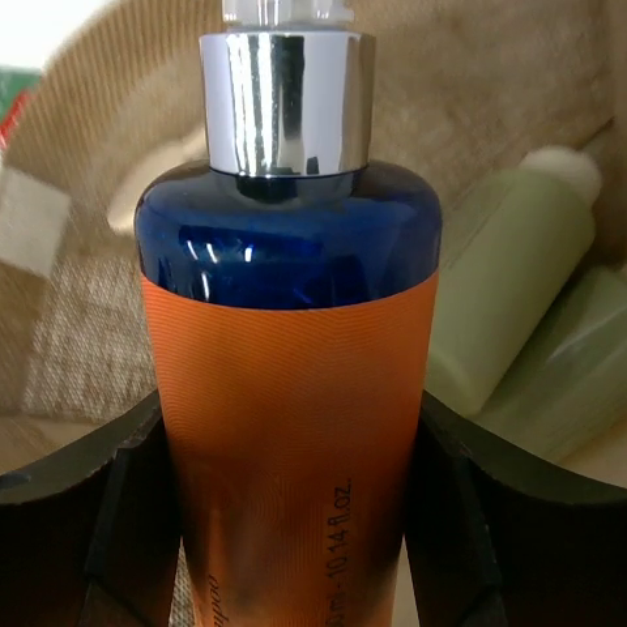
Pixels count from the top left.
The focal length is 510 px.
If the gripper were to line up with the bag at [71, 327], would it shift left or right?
Left.
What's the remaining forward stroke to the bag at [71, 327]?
48 millimeters.
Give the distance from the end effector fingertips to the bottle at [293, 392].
67 millimeters.
